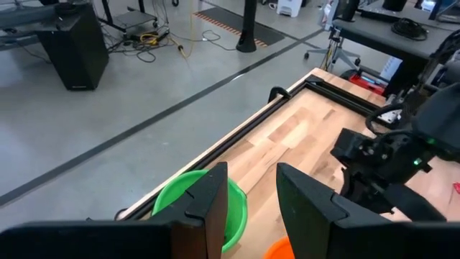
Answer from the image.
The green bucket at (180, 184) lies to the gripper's left.
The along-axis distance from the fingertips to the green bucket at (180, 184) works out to 30.3 cm.
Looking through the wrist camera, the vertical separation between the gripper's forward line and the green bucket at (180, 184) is 20.1 cm down.
